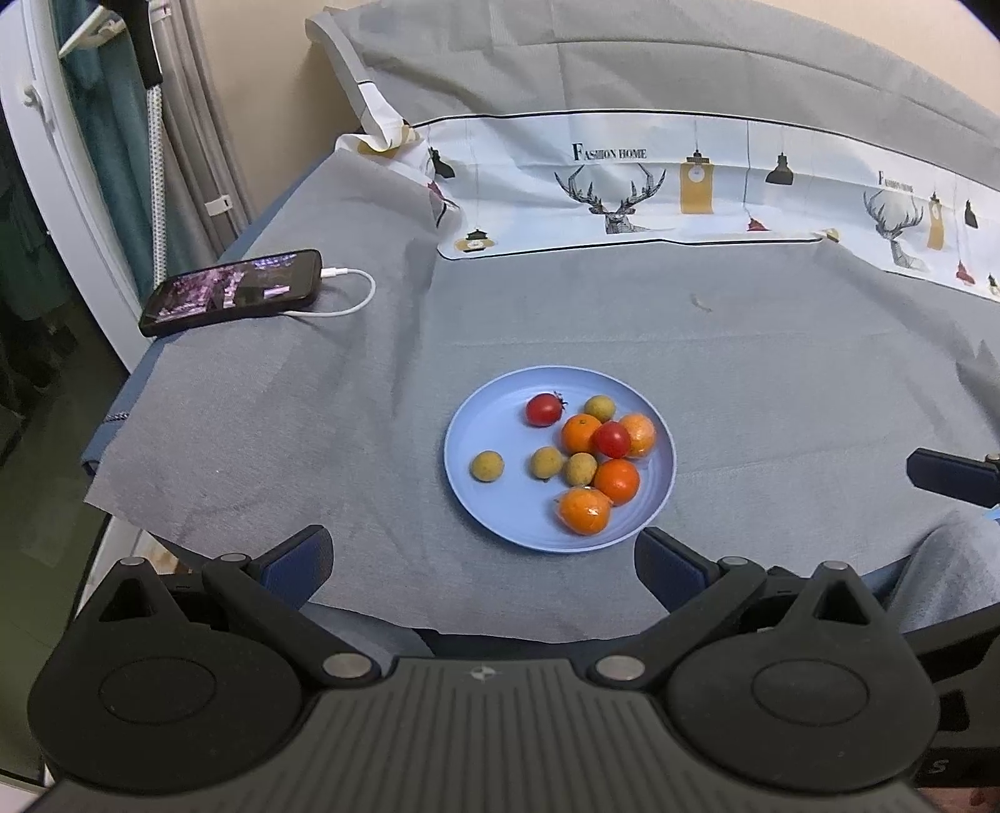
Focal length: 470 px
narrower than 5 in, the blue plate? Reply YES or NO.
NO
